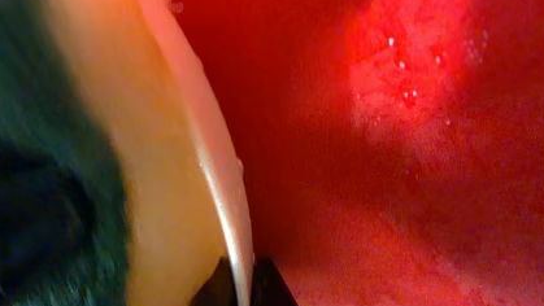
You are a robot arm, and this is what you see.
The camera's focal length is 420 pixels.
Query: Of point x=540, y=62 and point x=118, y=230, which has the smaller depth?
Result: point x=540, y=62
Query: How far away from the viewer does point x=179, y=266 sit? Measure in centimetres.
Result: 10.0
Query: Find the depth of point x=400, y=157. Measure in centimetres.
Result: 6.9
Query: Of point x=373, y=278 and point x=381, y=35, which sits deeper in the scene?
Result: point x=373, y=278
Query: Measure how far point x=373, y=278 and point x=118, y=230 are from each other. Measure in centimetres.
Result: 6.0
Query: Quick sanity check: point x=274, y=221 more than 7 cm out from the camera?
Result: Yep
